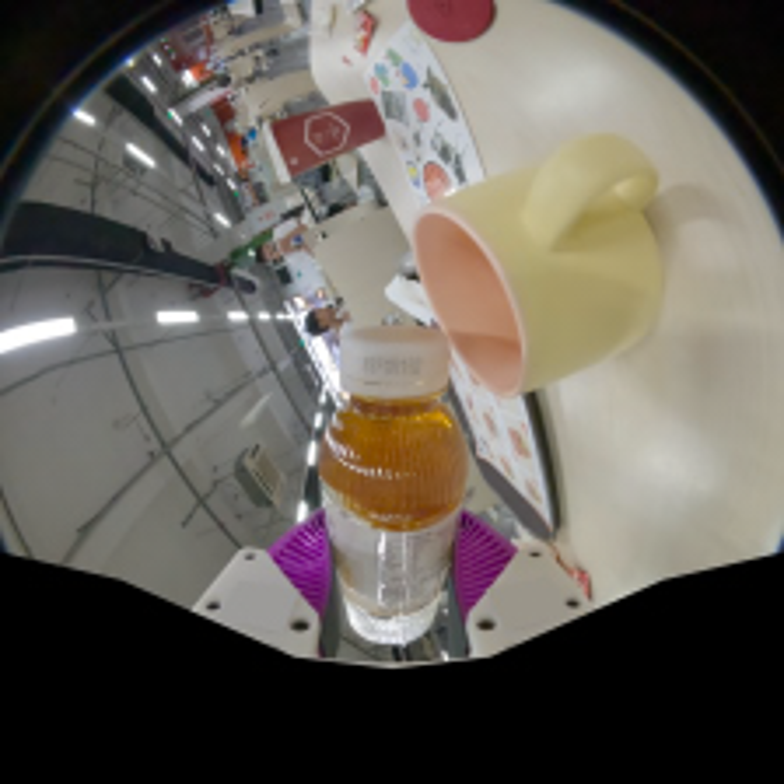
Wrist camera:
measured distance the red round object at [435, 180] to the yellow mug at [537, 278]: 228 millimetres
